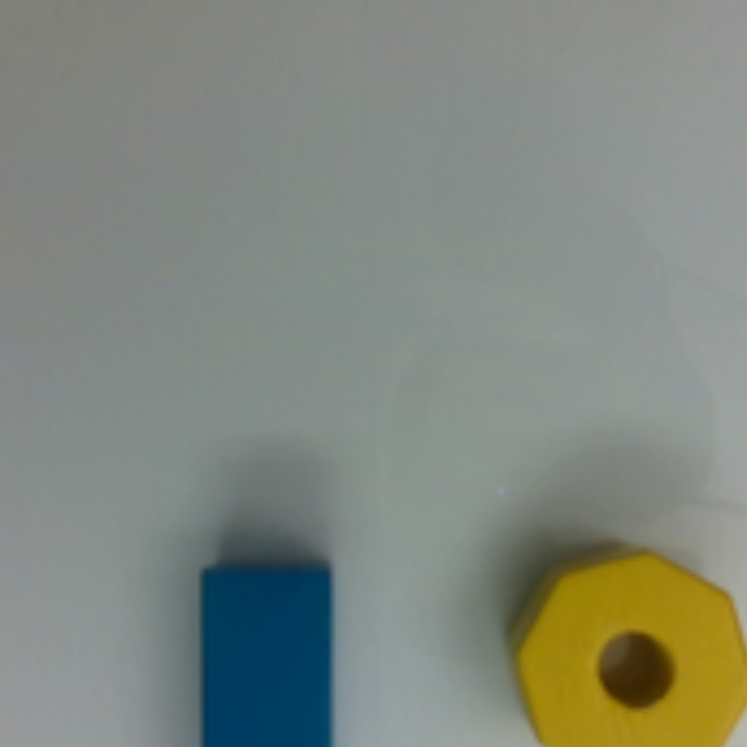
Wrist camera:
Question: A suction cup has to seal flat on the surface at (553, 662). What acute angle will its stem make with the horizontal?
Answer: Approx. 89 degrees.

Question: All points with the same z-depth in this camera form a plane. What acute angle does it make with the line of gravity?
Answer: Approx. 86 degrees.

